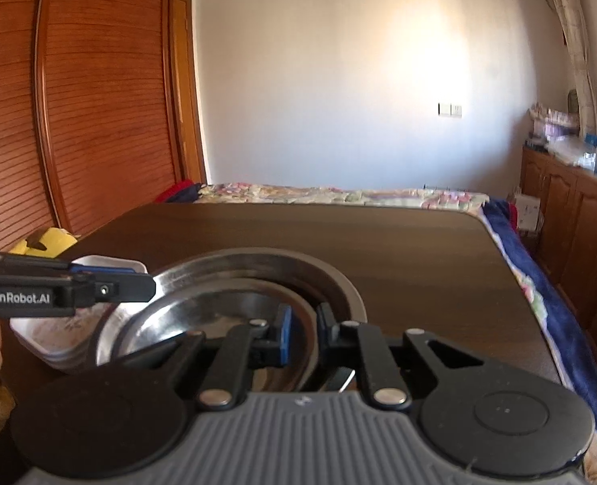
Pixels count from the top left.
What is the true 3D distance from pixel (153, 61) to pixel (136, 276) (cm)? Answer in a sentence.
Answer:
It's about 135.5 cm.
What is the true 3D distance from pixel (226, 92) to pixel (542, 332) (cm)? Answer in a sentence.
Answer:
It's about 239.9 cm.
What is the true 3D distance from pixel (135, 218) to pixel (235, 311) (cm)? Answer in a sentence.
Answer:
It's about 44.8 cm.
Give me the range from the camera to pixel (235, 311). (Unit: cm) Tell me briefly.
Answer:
Somewhere near 18.1 cm.
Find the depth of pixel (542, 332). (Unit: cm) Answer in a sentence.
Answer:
The camera is 18.2 cm from pixel (542, 332).
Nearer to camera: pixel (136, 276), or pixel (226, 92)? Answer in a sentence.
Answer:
Pixel (136, 276) is nearer.
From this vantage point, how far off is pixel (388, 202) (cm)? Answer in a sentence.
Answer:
It's roughly 123.1 cm from the lens.
